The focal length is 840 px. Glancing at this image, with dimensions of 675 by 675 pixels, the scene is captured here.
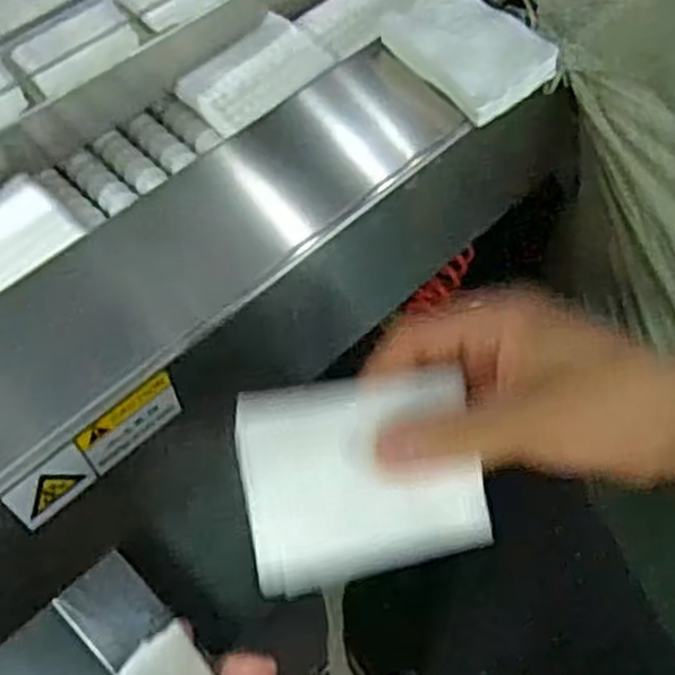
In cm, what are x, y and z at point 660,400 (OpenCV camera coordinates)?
(13.2, 2.6, 33.4)

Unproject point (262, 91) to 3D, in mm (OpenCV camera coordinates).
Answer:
(-53, -175, 618)

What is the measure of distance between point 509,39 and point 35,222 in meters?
0.32

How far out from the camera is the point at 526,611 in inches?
25.89

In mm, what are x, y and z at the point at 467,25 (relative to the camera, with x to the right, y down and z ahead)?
(86, -202, 554)

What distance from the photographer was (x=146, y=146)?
0.62 metres

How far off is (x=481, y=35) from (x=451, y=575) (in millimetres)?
407

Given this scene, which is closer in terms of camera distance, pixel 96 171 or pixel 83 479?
pixel 83 479

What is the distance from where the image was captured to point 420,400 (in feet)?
1.20

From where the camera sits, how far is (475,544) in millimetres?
361

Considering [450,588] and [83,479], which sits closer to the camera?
[83,479]

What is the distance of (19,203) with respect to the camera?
556 millimetres

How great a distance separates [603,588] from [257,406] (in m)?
0.41

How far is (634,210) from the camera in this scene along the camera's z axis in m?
0.67

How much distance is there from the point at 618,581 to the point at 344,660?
0.22 metres

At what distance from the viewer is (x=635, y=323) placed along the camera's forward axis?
0.80 metres

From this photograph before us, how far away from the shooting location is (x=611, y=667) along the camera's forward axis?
2.062 ft

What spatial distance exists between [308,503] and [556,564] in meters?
0.38

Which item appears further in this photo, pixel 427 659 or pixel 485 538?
pixel 427 659

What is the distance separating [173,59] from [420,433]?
1.318ft

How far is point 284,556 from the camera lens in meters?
0.35

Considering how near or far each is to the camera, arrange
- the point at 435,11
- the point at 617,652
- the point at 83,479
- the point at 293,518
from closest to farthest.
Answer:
the point at 293,518 → the point at 83,479 → the point at 435,11 → the point at 617,652

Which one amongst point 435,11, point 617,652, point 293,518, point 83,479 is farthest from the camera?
point 617,652
